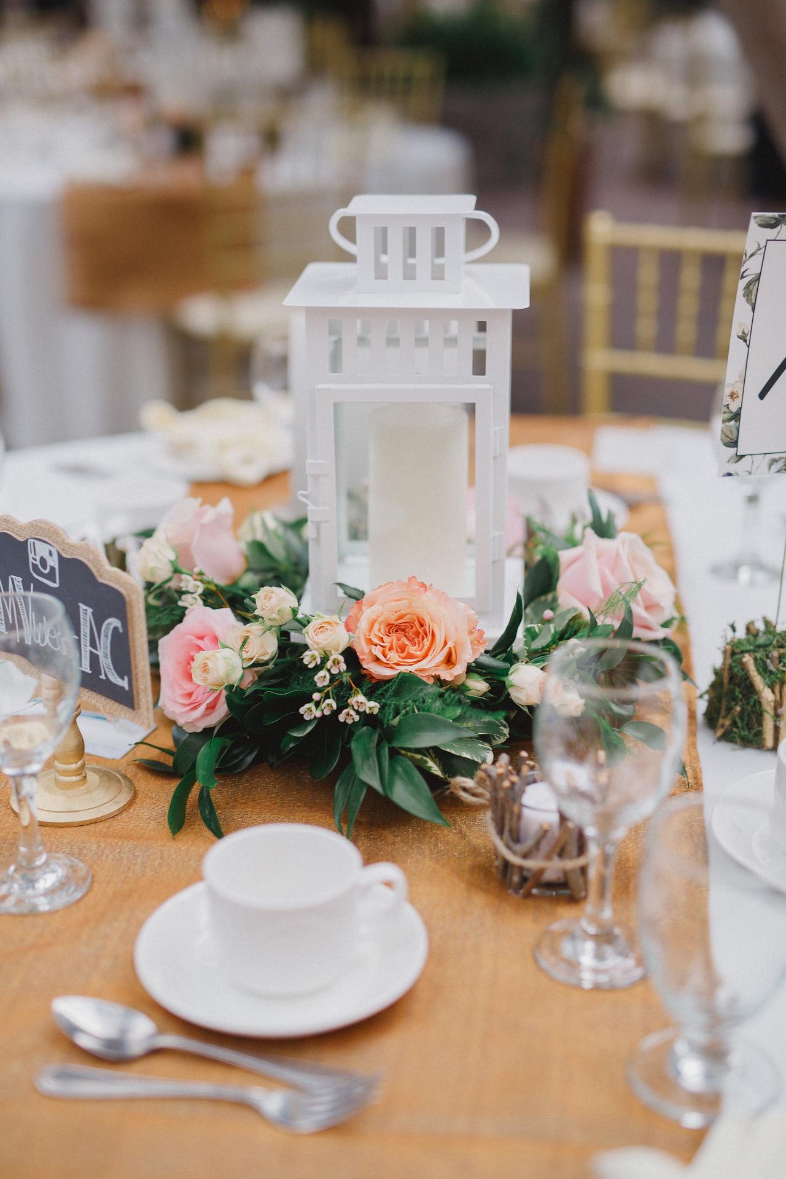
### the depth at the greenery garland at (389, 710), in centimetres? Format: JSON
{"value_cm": 106.3}

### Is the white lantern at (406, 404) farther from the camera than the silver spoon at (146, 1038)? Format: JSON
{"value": true}

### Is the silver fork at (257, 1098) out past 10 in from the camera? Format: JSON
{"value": true}

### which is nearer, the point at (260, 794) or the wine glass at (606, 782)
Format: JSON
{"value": "wine glass at (606, 782)"}

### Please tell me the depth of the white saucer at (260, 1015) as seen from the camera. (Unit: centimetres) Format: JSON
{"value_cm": 87.6}

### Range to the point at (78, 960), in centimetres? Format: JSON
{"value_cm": 94.0}

